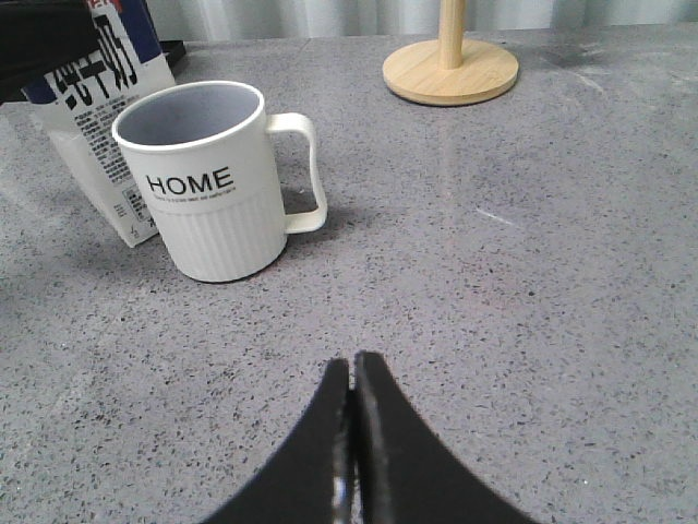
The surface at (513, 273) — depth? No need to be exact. 31 centimeters
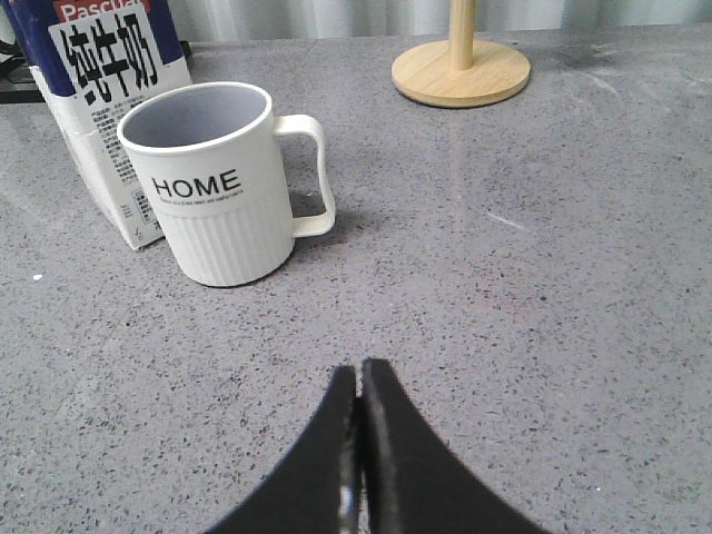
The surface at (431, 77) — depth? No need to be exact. 51 centimeters
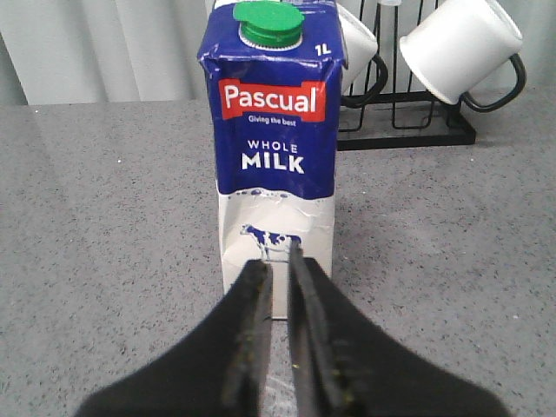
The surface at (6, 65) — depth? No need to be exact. 64 centimeters
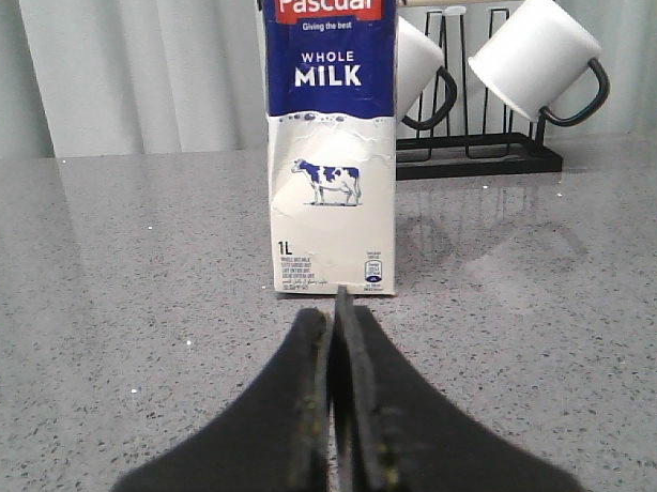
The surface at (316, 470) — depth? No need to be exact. 6 centimeters
